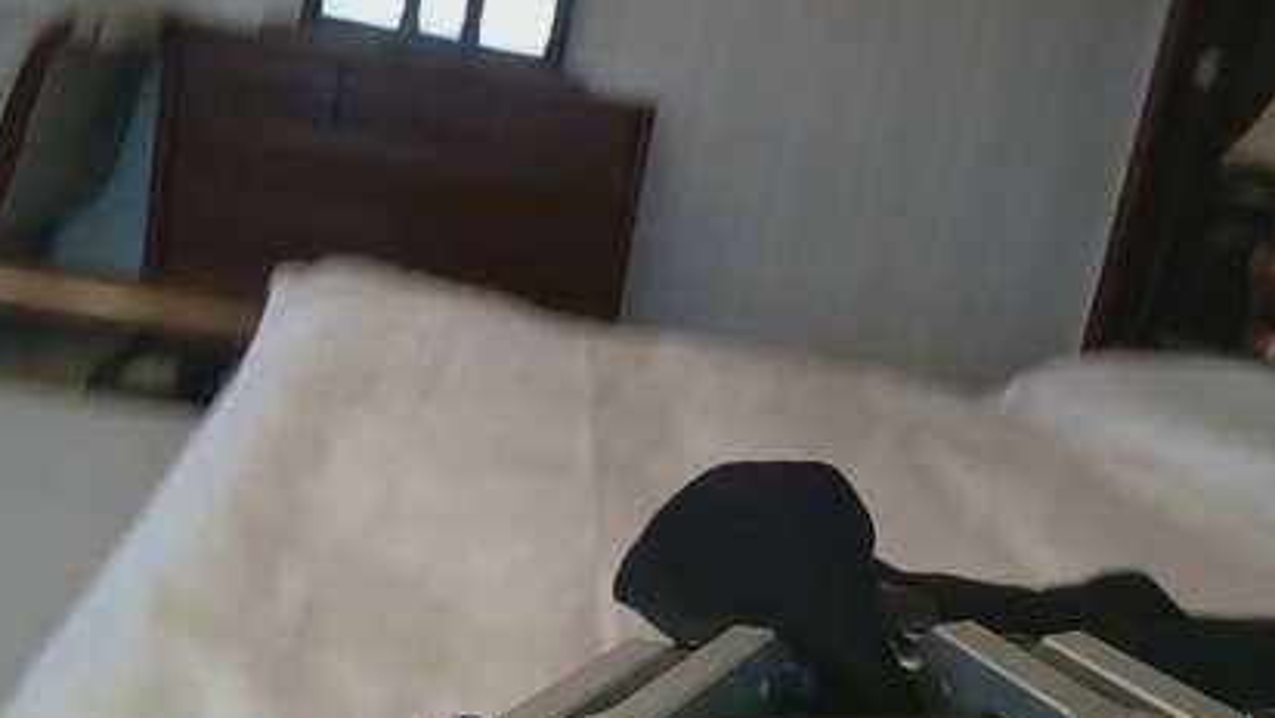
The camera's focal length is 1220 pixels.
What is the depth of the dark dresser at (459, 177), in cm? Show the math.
Real size ≈ 112.9 cm
Edge pixels: (158, 150), (639, 194)
Apparent size = √((639 - 158)² + (194 - 150)²) = 483 px
Distance = focal length × real size / apparent size = 1220 × 112.9 / 483 = 285.2 cm
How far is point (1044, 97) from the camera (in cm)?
373.0
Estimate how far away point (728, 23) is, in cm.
348.4
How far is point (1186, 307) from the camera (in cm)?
364.7
